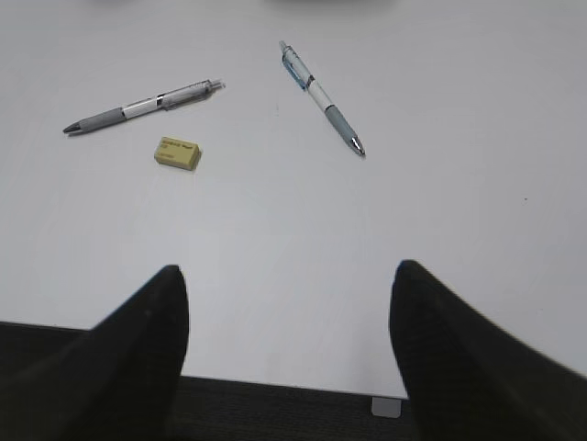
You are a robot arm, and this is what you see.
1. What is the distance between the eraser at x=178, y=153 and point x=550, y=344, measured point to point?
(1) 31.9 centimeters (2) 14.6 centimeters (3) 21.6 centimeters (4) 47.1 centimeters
1
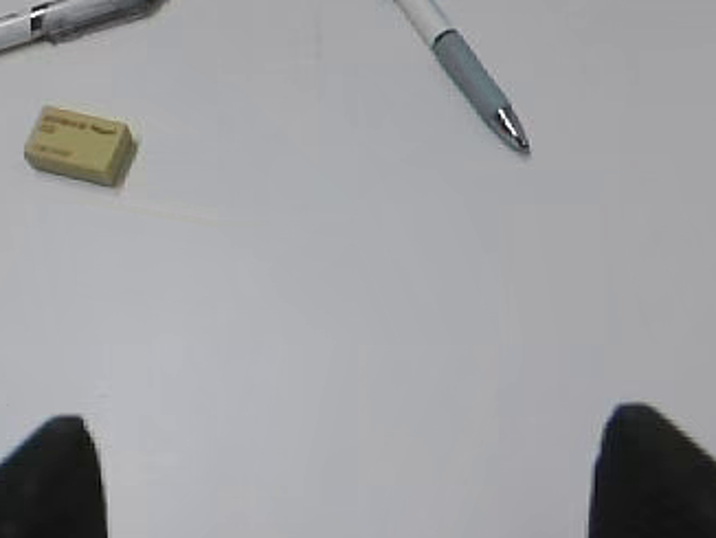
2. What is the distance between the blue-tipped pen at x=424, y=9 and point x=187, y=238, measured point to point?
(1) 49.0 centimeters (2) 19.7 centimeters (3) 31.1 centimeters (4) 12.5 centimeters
4
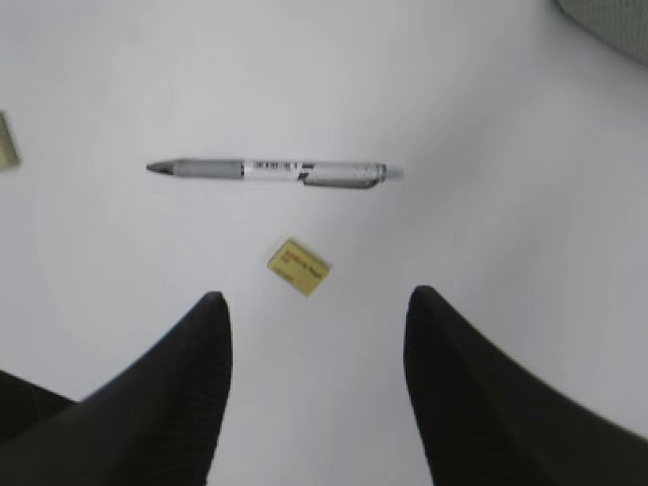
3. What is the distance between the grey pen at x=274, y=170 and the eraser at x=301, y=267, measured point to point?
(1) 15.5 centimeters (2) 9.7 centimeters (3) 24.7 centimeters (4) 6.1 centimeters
4
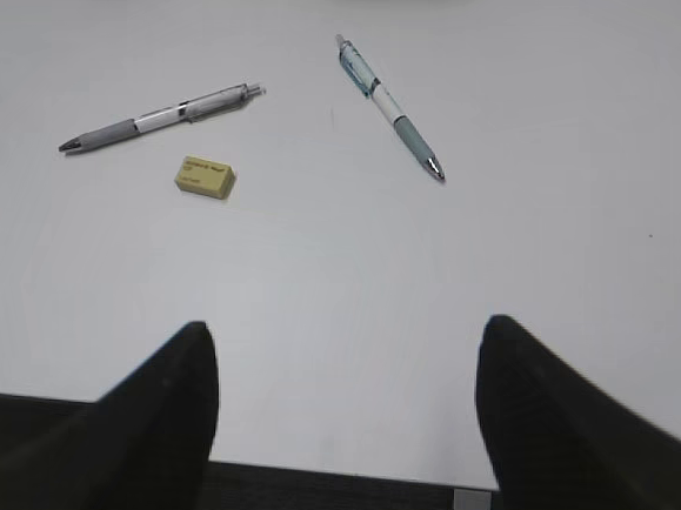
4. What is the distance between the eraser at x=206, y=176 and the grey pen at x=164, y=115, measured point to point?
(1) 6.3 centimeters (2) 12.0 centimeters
1
